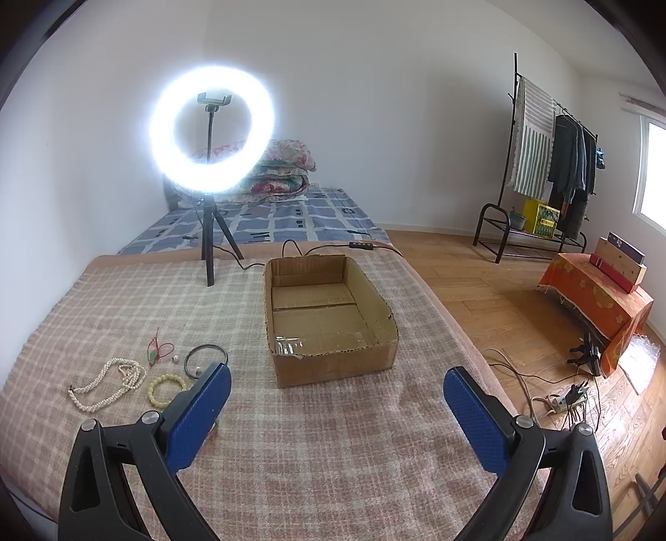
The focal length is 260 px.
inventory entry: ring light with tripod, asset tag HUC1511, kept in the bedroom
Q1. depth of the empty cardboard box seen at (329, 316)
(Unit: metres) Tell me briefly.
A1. The empty cardboard box seen at (329, 316) sits 0.44 m from the camera.

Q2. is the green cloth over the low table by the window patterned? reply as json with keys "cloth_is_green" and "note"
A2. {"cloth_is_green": false, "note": "the cloth over the low table is orange, with a pattern on it"}

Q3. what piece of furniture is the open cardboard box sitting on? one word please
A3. bed

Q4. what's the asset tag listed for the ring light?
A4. HUC1511

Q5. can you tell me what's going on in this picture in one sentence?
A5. a robot's two gripper fingers with blue pads are over a checked bedspread holding an open box, a lit ring light on a tripod and some rope and ring-shaped accessories, with a clothes rack and a small covered table further back.

